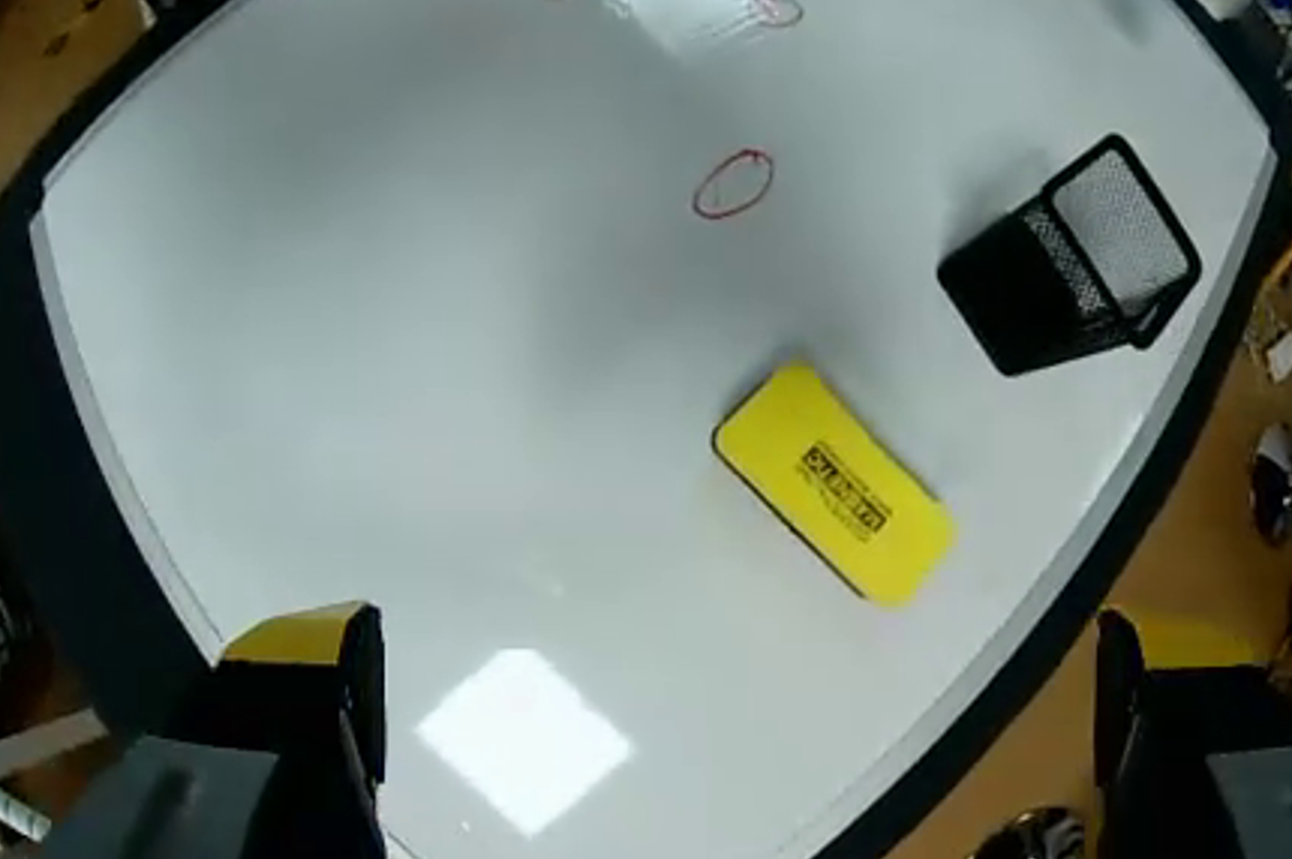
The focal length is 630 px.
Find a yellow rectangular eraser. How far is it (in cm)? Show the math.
Position in the image: (794, 443)
Edge pixels: (795, 530), (878, 448)
Size in the image = sqrt((878 - 795)^2 + (530 - 448)^2) = 117 px
Real size: about 4.9 cm
Depth = focal length * real size / size in the image = 630 * 4.9 / 117 = 26.4 cm
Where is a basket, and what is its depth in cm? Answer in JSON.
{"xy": [1080, 271], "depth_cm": 22.2}
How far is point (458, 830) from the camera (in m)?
0.21
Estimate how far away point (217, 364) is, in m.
0.23
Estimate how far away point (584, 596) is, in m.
0.25
